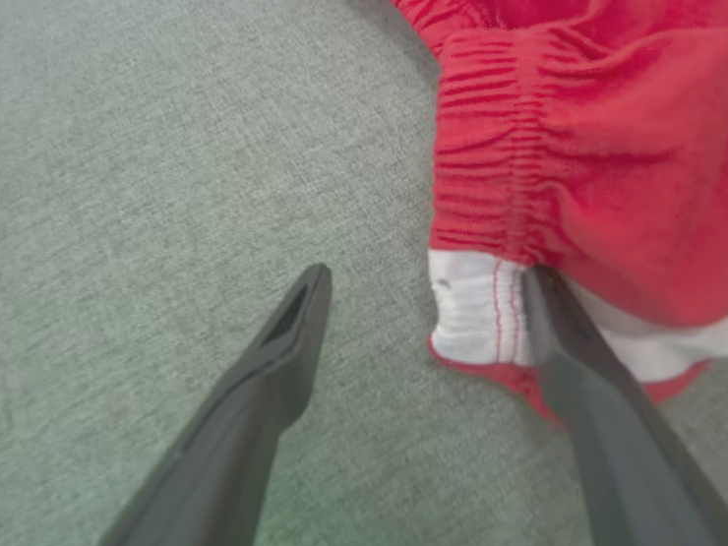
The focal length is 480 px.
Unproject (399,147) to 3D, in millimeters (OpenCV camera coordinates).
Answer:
(11, -36, 136)

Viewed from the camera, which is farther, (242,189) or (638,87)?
(242,189)

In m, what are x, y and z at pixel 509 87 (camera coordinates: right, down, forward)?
(0.029, -0.038, 0.093)

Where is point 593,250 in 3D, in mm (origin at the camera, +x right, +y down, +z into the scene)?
(45, -4, 88)

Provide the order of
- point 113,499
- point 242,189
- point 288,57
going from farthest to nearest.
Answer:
point 288,57 > point 242,189 > point 113,499

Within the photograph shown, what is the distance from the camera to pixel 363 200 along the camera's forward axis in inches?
5.14

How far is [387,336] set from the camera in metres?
0.113

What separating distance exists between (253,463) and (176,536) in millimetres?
16

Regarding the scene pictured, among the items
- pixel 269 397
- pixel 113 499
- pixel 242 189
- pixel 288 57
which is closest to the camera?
pixel 269 397

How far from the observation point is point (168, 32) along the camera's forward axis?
18.1 centimetres

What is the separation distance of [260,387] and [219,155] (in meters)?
0.088

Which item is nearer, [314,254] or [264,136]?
[314,254]

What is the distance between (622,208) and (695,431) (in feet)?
0.169

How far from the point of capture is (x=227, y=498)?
66 millimetres

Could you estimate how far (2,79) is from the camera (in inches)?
7.37

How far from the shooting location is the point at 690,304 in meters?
0.087

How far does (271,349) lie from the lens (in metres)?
0.086

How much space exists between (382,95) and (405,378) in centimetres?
8.7

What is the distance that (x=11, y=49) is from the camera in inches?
7.81

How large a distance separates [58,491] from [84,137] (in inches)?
4.13

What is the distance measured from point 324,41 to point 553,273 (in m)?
0.115

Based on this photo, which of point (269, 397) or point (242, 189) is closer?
point (269, 397)

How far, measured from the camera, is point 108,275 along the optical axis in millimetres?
133
